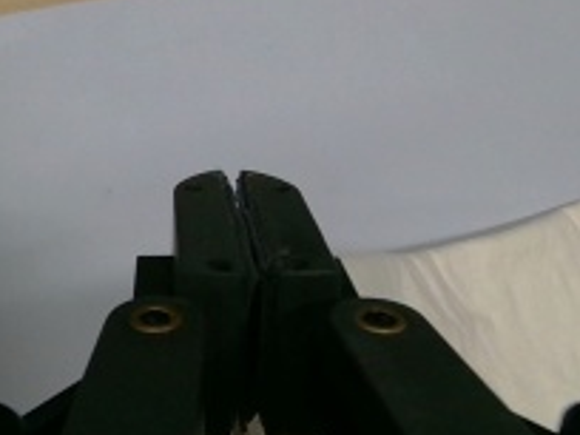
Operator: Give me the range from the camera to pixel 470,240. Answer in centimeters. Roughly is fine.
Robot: It's about 28 centimeters away.
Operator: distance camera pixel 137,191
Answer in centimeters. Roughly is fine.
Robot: Close to 26 centimeters.
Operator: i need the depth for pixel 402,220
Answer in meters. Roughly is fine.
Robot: Its depth is about 0.28 meters.
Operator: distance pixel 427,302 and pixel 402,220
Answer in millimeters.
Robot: About 38 millimeters.
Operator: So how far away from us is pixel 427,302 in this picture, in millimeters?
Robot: About 265 millimeters from the camera.
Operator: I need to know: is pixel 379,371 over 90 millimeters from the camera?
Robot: Nope
